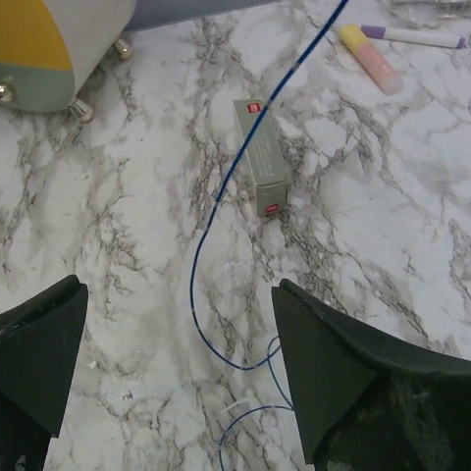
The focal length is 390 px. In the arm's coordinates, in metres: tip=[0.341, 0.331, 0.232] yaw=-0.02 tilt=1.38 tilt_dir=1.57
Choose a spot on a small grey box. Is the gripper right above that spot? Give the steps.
Small grey box: pixel (266, 167)
Going straight down, the gripper lands at: (215, 379)
Error right in the image ≈ 0.058 m
Error up in the image ≈ 0.180 m
Image right, in the arm's axes = (cos(yaw), sin(yaw)) = (cos(-0.02), sin(-0.02)) = (1.000, -0.020)
Image up, in the arm's axes = (-sin(yaw), cos(yaw)) = (0.020, 1.000)
Move = error right × image right + error up × image up = 0.058 × (1.000, -0.020) + 0.180 × (0.020, 1.000) = (0.062, 0.179) m
Goal = tip + move = (0.341, 0.331) + (0.062, 0.179) = (0.403, 0.510) m
Distance to move = √(0.062² + 0.179²) = 0.189 m
Lined up (within 0.02 m)? 0.189 ≥ 0.02, so no
